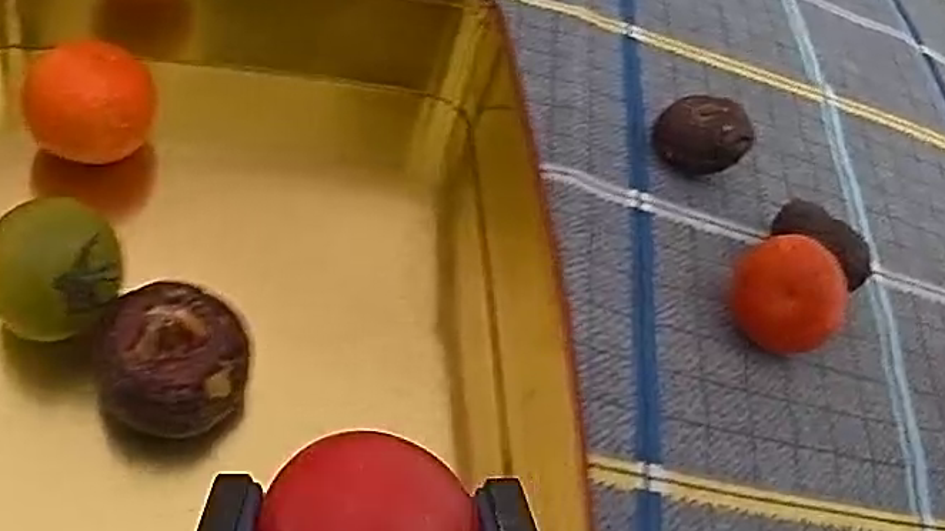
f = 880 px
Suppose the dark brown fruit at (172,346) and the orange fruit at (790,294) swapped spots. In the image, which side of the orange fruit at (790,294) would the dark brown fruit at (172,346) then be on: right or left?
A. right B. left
A.
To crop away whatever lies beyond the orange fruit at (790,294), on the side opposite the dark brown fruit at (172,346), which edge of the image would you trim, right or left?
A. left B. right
B.
